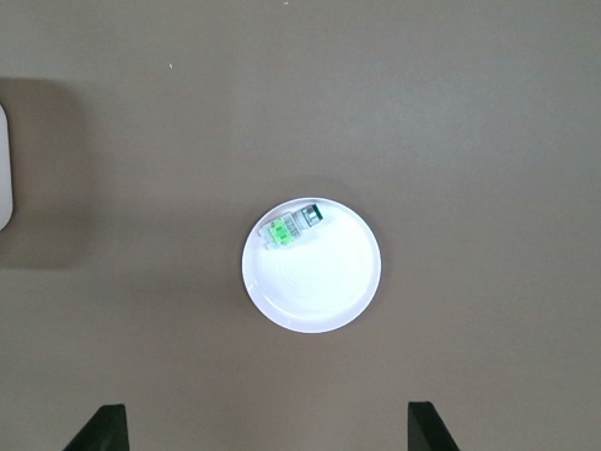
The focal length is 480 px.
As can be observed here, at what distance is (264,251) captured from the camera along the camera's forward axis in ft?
2.12

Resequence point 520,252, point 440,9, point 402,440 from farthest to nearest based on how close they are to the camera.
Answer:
point 402,440
point 520,252
point 440,9

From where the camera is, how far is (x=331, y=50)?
0.61 meters

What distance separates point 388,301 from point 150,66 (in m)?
0.45

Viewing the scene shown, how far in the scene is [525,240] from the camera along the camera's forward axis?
25.04 inches

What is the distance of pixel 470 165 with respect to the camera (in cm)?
62.5

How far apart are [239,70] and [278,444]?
52.9cm

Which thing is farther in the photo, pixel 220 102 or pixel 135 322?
pixel 135 322

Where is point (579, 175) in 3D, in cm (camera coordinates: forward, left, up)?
(62.2, -36.5, 6.6)

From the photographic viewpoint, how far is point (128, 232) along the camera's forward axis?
653 millimetres

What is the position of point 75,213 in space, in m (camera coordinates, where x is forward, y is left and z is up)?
(0.651, 0.309, 0.017)

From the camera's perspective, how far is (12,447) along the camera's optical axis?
706 millimetres

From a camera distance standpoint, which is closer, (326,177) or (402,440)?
(326,177)

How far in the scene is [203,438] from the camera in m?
0.69

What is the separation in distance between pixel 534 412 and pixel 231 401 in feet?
1.43

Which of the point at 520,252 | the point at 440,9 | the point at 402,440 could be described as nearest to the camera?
the point at 440,9

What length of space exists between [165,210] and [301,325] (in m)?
0.24

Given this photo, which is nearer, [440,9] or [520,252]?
[440,9]

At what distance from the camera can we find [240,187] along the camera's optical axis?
2.097 feet

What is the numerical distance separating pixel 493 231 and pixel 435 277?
0.319ft

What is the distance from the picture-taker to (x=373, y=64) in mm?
611

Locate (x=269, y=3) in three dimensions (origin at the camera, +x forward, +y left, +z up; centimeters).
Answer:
(60.4, 3.9, 28.0)

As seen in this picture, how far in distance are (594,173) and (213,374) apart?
585mm
